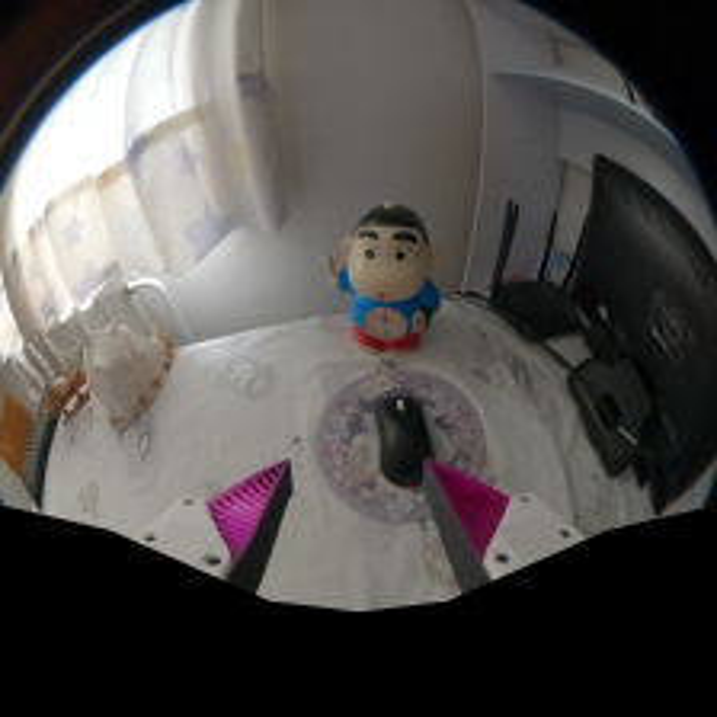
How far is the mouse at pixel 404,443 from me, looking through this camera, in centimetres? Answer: 31.5cm
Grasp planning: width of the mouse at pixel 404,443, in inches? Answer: 2.4in
